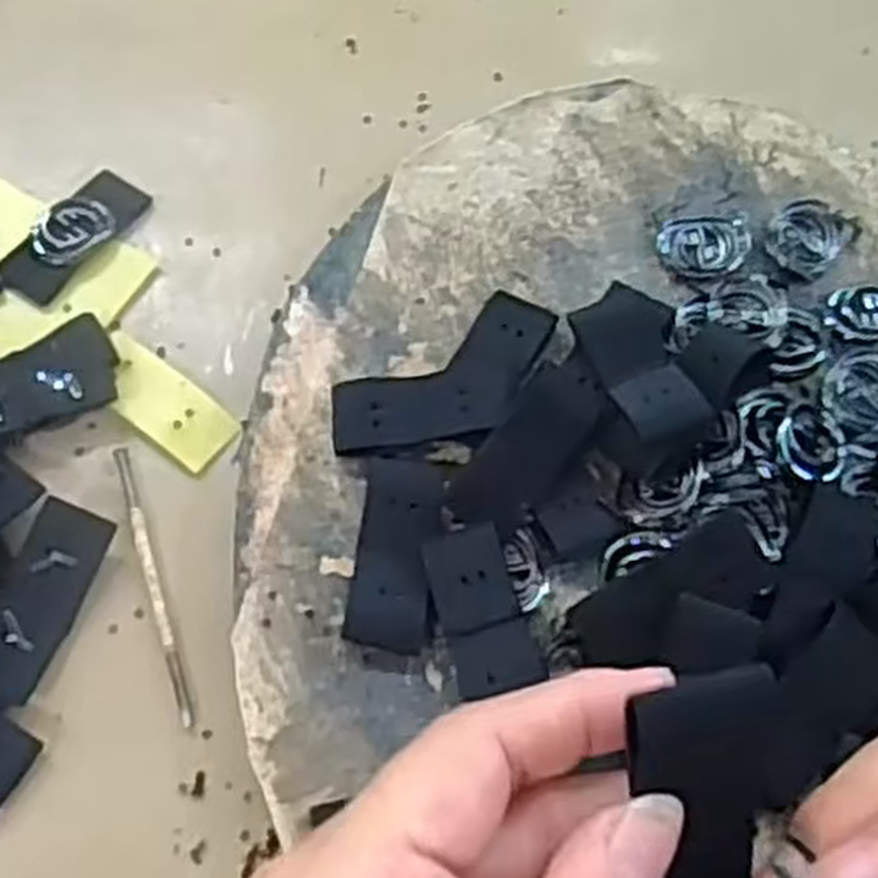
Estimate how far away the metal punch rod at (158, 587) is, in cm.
37.3
